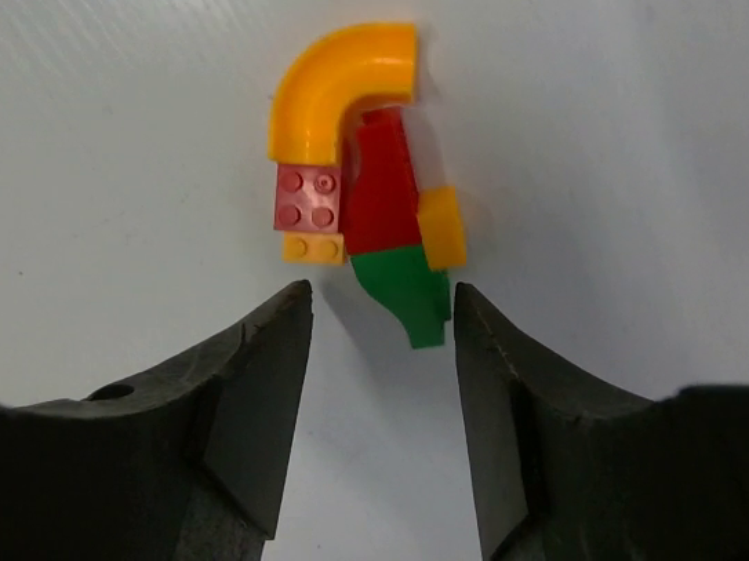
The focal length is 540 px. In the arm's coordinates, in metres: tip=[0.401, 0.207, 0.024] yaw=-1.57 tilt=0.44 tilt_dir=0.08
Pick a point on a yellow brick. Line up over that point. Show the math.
Yellow brick: pixel (439, 217)
Spot straight below the gripper: (380, 293)
Gap right in the image ~ 0.016 m
Gap up in the image ~ 0.025 m
Image right, in the arm's axes = (cos(yaw), sin(yaw)) = (cos(-1.57), sin(-1.57)) = (0.001, -1.000)
Image up, in the arm's axes = (-sin(yaw), cos(yaw)) = (1.000, 0.001)
Move = gap right * image right + gap up * image up = 0.016 * (0.001, -1.000) + 0.025 * (1.000, 0.001) = (0.025, -0.016) m
Goal = tip + move = (0.401, 0.207) + (0.025, -0.016) = (0.426, 0.191) m
Distance to move = sqrt(0.025**2 + (-0.016)**2) = 0.030 m
Lined up before moving (within 0.02 m)? 0.030 >= 0.02, so no
